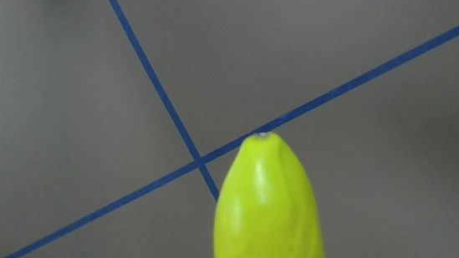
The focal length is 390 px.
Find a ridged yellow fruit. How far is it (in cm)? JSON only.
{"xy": [269, 252], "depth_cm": 12.5}
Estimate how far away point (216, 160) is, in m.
0.49
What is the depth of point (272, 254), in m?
0.12
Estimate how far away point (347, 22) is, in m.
0.44
